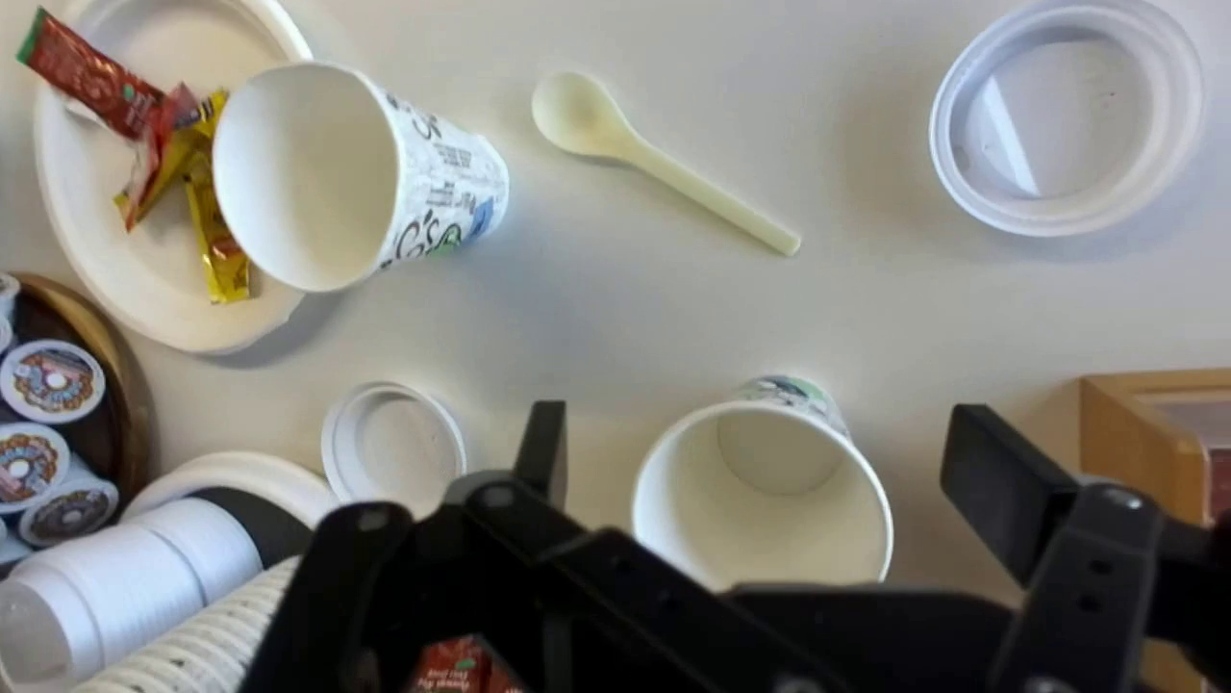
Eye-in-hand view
Input: Could a parallel gripper set to 200 millimeters close around the cup at x=361, y=186? Answer yes or no.
Output: Yes
Input: Need depth of the spoon at x=579, y=116 from the camera. Report lengths in millimetres.
Output: 350
